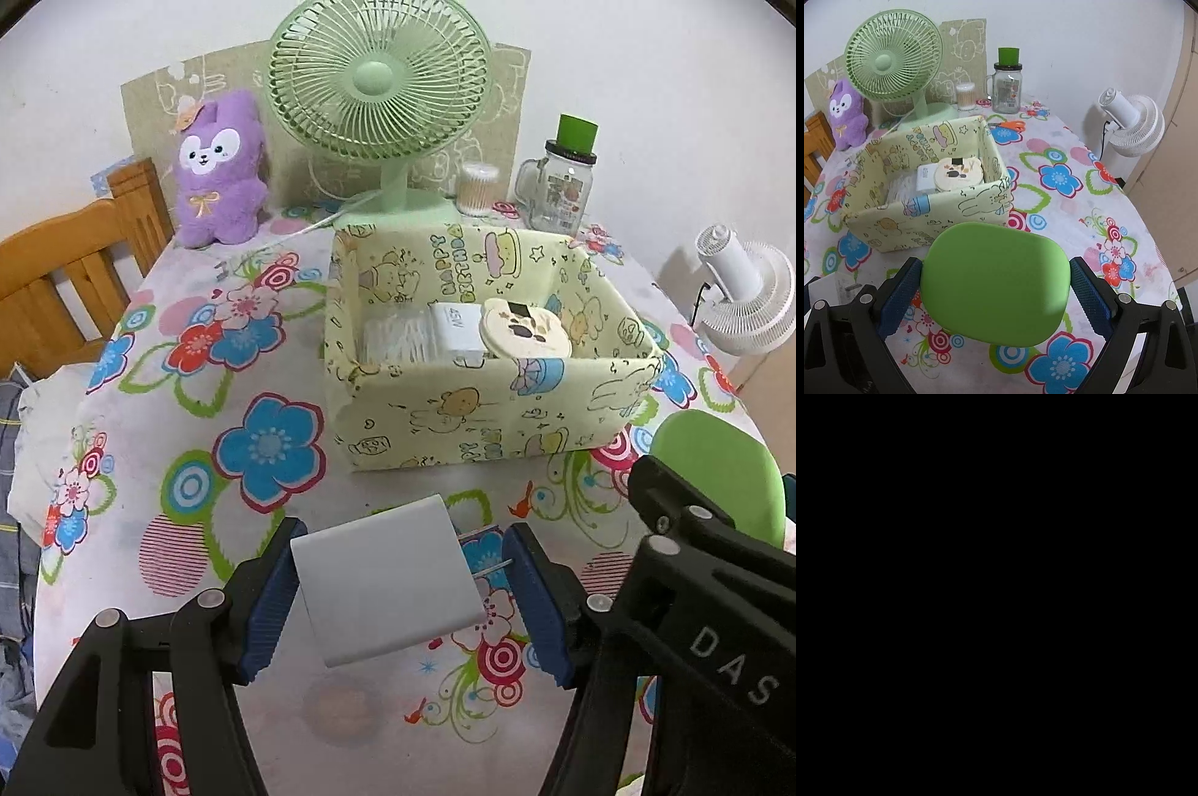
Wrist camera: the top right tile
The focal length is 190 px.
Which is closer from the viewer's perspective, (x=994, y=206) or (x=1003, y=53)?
(x=994, y=206)

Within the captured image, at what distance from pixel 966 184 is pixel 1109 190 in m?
0.26

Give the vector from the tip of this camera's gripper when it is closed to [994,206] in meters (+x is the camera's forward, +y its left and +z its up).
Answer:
(0.075, 0.005, 0.033)

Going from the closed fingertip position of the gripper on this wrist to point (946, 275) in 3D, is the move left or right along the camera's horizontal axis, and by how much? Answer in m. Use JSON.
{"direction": "left", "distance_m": 0.029}

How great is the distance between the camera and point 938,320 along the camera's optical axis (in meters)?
0.09

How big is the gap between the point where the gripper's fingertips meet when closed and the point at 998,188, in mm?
75

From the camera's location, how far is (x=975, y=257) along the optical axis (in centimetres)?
10.4

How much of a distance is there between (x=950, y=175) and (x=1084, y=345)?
293 millimetres

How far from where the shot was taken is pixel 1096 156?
71.8 cm

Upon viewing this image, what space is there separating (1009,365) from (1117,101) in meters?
0.74

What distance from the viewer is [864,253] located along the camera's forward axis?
8.74 inches

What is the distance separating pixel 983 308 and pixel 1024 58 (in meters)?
0.65

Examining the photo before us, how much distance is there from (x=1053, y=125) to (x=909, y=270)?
0.46 meters

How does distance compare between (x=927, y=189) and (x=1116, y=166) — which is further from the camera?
(x=1116, y=166)

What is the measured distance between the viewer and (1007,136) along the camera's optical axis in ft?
1.32

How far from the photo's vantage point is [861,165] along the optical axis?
206 millimetres

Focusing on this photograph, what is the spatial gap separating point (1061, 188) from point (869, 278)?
1.103 ft

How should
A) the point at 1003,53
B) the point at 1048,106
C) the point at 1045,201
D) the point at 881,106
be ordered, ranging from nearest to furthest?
the point at 1045,201 < the point at 1003,53 < the point at 881,106 < the point at 1048,106

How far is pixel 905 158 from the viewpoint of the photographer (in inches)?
10.99

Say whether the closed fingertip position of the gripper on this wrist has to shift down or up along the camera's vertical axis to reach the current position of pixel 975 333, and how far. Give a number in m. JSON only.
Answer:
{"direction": "down", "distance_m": 0.033}

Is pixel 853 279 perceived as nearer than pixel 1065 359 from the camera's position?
No

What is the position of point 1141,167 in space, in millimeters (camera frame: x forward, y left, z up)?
(1015, -976, 216)

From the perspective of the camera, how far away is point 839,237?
0.23m

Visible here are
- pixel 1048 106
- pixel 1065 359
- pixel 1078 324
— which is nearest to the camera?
pixel 1065 359

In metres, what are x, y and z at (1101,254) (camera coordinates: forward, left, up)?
(0.230, -0.145, -0.080)

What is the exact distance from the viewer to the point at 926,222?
0.19 metres

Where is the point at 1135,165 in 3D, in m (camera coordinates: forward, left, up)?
(1.124, -1.001, 0.249)
